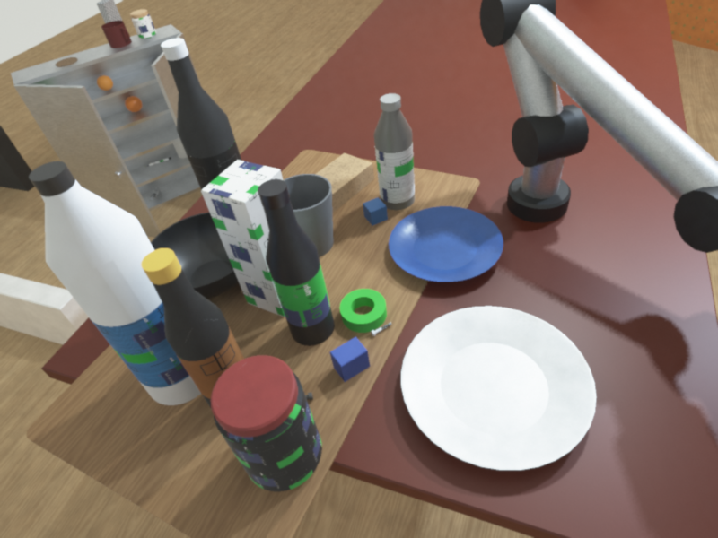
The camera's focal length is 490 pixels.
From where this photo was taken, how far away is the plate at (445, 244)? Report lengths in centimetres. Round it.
It's 74 cm away.
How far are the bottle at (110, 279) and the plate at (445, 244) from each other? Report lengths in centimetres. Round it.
Looks like 47 cm.
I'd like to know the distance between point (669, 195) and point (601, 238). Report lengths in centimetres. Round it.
Around 16 cm.
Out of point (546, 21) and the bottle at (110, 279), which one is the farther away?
Point (546, 21) sits farther back.
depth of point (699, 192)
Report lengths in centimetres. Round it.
Maybe 53 cm.
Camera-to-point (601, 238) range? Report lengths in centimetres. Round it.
Looks like 72 cm.
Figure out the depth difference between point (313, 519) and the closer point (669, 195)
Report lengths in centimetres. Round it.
By about 57 cm.
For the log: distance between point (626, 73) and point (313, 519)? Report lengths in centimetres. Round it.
Close to 135 cm.
